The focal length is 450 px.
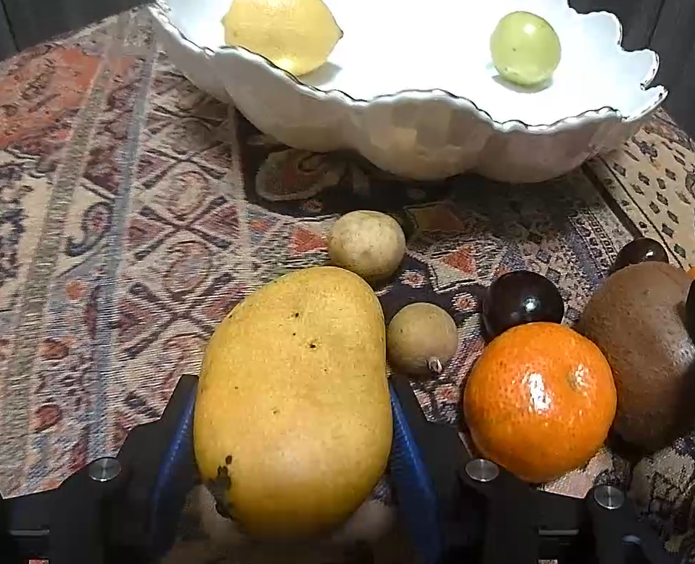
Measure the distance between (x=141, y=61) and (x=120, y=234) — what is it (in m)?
0.165

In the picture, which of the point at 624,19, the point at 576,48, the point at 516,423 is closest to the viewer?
the point at 516,423

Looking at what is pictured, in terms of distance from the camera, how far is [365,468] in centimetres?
8.8

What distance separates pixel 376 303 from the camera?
12.3cm

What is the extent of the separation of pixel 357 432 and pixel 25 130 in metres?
0.250

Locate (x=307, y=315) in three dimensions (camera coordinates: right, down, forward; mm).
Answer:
(-10, 8, 107)

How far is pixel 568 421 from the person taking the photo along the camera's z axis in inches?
3.93

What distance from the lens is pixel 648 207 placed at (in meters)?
0.209

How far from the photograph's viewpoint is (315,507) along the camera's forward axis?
0.080 metres

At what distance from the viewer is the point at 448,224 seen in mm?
184

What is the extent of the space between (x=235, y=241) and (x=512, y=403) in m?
0.115

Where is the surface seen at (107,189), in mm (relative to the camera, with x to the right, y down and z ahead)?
(-106, -42, 176)

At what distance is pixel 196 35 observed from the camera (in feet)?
0.644

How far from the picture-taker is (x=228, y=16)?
19.5 centimetres

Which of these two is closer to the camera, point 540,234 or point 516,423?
point 516,423

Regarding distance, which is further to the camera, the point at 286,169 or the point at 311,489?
the point at 286,169

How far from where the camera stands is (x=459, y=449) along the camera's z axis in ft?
0.285

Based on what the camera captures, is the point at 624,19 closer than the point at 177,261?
No

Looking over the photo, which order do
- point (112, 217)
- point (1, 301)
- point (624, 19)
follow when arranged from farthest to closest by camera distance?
1. point (624, 19)
2. point (112, 217)
3. point (1, 301)

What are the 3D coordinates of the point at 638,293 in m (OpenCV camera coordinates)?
(0.092, 0.004, 0.119)

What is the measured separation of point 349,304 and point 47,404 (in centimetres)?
10.1

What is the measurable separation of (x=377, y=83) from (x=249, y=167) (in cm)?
10.0

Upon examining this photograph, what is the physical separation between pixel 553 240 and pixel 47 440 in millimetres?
211
